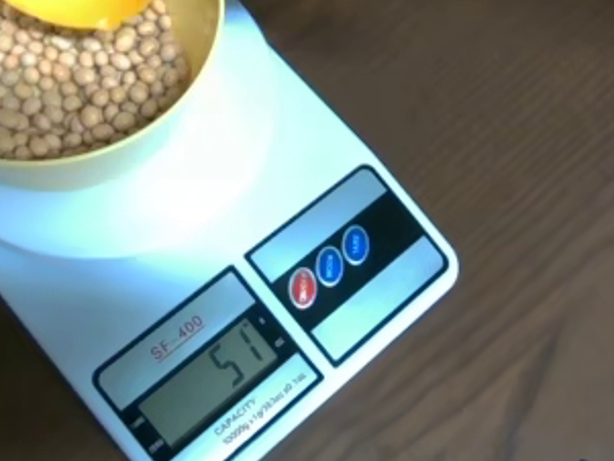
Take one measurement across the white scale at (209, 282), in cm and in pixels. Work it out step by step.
Actual size ≈ 15.1 cm
Opposite edges: (37, 339), (324, 104)
Apparent size = √((324 − 37)² + (339 − 104)²) = 371 px
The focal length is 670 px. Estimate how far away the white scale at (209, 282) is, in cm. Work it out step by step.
Depth = focal length × actual size / apparent size = 670 × 15.1 / 371 = 27.3 cm
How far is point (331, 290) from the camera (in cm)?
26.0
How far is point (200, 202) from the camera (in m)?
0.25
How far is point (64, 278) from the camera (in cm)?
24.5
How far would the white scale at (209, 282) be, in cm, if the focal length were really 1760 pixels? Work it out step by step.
Depth = focal length × actual size / apparent size = 1760 × 15.1 / 371 = 71.6 cm
